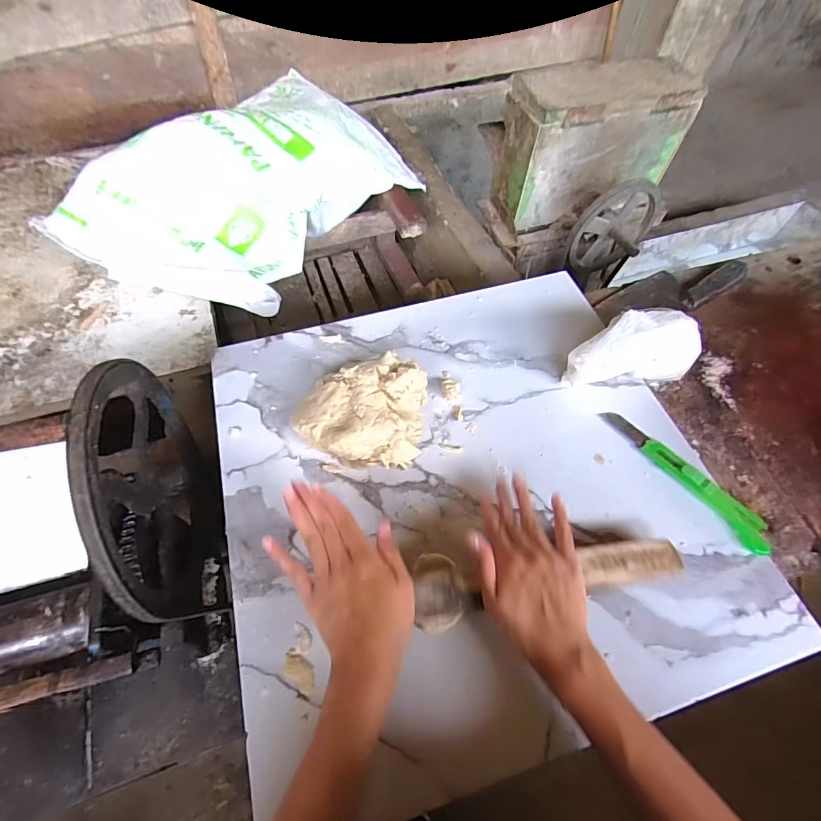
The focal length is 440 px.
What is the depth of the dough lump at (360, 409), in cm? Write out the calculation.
Opposite edges: (293, 417), (424, 417)
True span across the view ~ 13.7 cm
Span in pixels = 424 - 293 = 131 px
Distance from the camera = focal length * true span / span in pixels = 440 * 13.7 / 131 = 46.0 cm
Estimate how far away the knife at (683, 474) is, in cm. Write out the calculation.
Opposite edges: (612, 412), (770, 555)
True span across the view ~ 22.5 cm
Span in pixels = sqrt((770 - 612)**2 + (555 - 412)**2) = 213 px
Distance from the camera = focal length * true span / span in pixels = 440 * 22.5 / 213 = 46.5 cm
